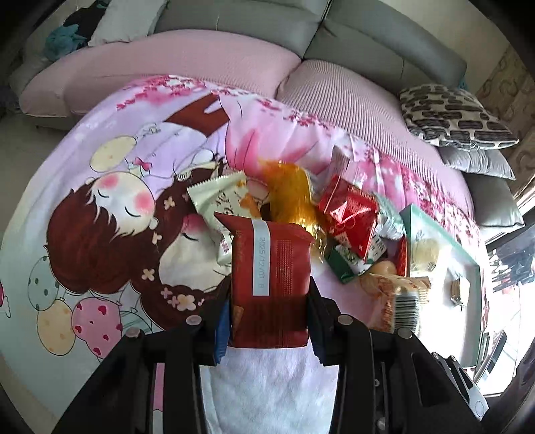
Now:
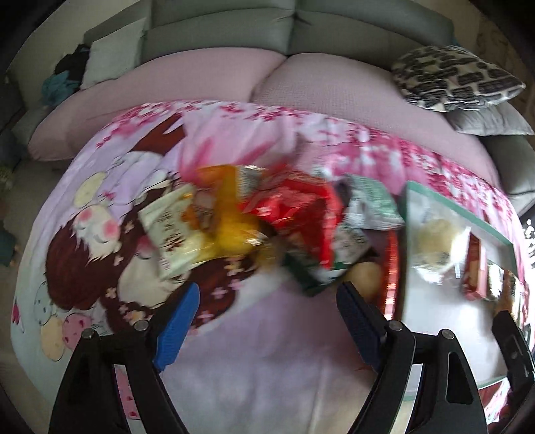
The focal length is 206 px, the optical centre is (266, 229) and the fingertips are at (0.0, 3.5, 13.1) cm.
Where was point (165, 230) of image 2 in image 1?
[225, 213]
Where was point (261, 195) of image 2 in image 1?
[332, 200]
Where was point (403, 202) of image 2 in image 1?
[408, 221]
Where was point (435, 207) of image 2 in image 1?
[426, 228]
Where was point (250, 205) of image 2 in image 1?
[326, 207]
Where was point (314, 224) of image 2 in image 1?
[364, 229]
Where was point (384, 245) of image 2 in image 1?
[395, 251]
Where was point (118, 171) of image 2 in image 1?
[153, 140]
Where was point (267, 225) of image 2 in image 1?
[327, 223]
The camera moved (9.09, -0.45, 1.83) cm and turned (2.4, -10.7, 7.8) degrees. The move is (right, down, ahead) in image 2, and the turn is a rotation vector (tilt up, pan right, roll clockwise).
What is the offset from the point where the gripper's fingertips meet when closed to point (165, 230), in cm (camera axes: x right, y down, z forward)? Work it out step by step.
Match in image 1: (225, 213)
Lens distortion: too large to triangulate
Estimated depth ≈ 17.8 cm
Right of the camera ≈ -9.6 cm
Down from the camera ≈ 0.0 cm
From the fingertips = (right, down, depth) − fingertips = (-9.6, 0.0, 17.8) − (0.0, 3.5, 13.1) = (-9.6, -3.5, 4.7) cm
Is that point where the fingertips would close? no
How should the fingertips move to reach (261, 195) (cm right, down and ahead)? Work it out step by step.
Match in image 1: (332, 200)
Lens distortion: small
With the camera's turn undone = (332, 200) rotated by (-2.4, 10.7, -7.8) degrees = (372, 195)
Parallax in x = 372 − 261 = 111 px
Pixels from centre = 372 − 266 = 106 px
Depth = (focal length × move right − pixels from centre × move ahead) ÷ parallax = (206 × 9.09 − 106 × 1.83) ÷ 111 = (1872.54 − 193.98) ÷ 111 = 1678.56 ÷ 111 = 15.1 cm
Right of the camera = (x − centre x) × depth ÷ focal length = (261 − 266) × 15.1 ÷ 206 = -0.4 cm
Down from the camera = (y − centre y) × depth ÷ focal length = (195 − 229) × 15.1 ÷ 206 = -2.5 cm
From the fingertips = (right, down, depth) − fingertips = (-0.4, -2.5, 15.1) − (0.0, 3.5, 13.1) = (-0.4, -6.0, 2.0) cm
Is that point where the fingertips would close? no
